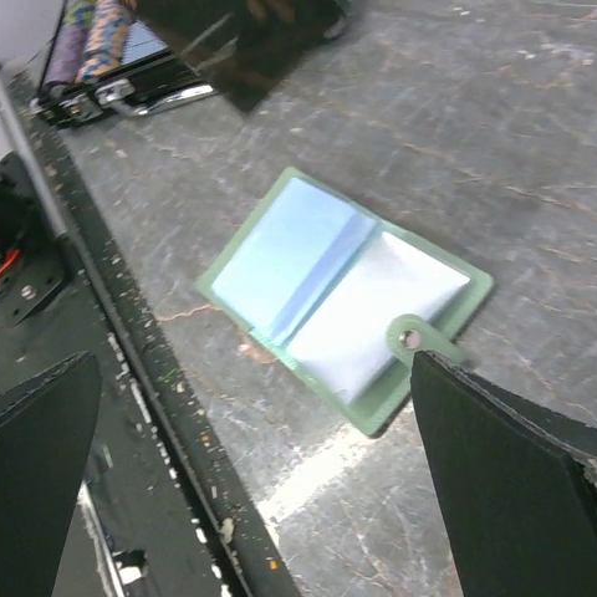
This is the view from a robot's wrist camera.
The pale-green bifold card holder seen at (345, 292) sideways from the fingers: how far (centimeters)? 4.9 centimeters to the right
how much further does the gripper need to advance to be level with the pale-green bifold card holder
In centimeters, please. 11.5 centimeters
